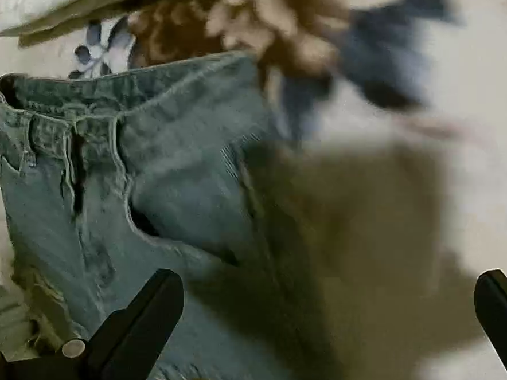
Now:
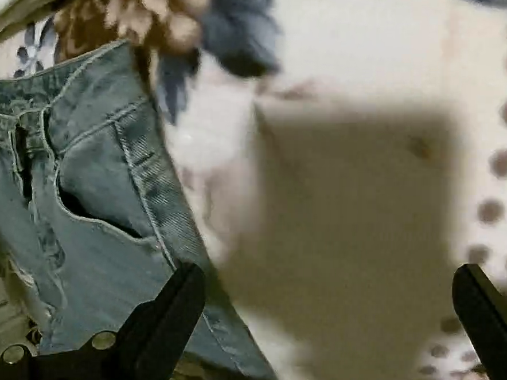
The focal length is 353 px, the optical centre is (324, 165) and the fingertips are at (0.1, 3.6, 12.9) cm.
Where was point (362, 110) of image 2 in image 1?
[502, 152]
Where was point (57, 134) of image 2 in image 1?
[134, 146]
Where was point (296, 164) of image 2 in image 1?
[434, 199]
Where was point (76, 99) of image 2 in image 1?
[180, 110]
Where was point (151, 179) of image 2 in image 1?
[265, 206]
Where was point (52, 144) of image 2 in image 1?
[124, 156]
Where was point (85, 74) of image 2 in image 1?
[203, 82]
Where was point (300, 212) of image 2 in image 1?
[429, 246]
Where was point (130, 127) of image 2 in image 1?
[252, 148]
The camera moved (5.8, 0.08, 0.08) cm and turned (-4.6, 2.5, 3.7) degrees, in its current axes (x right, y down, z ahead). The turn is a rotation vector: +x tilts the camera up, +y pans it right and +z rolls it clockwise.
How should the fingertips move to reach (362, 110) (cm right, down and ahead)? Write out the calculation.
Match in image 1: (502, 152)
Lens distortion: too large to triangulate
Estimated depth ≈ 14.7 cm
Right of the camera = (x − centre x) × depth ÷ focal length = (362 − 324) × 14.7 ÷ 353 = 1.6 cm
Down from the camera = (y − centre y) × depth ÷ focal length = (110 − 165) × 14.7 ÷ 353 = -2.3 cm
From the fingertips = (right, down, depth) − fingertips = (1.6, -2.3, 14.7) − (0.1, 3.6, 12.9) = (1.5, -5.9, 1.8) cm
Between the fingers? no
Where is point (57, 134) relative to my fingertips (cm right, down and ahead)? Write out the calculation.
Match in image 1: (134, 146)
Lens distortion: too large to triangulate
Estimated depth ≈ 19.5 cm
Right of the camera ≈ -18.9 cm
Down from the camera ≈ -2.2 cm
From the fingertips = (right, down, depth) − fingertips = (-18.9, -2.2, 19.5) − (0.1, 3.6, 12.9) = (-19.0, -5.8, 6.6) cm
Between the fingers? no
